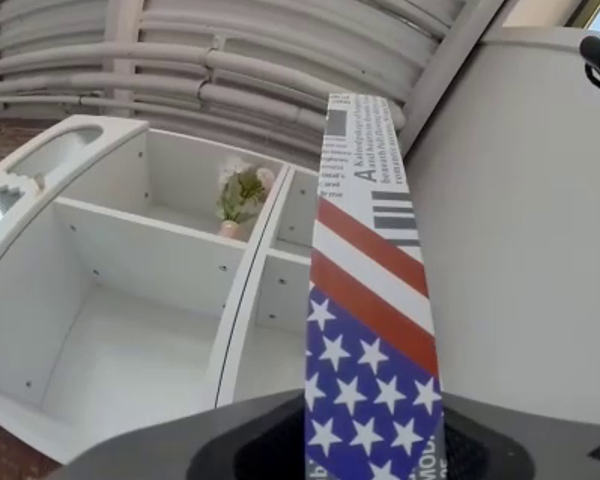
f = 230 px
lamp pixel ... Not in the image
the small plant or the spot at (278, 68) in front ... The small plant
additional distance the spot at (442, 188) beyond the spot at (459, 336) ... 36 centimeters
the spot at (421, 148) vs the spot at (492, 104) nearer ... The spot at (492, 104)
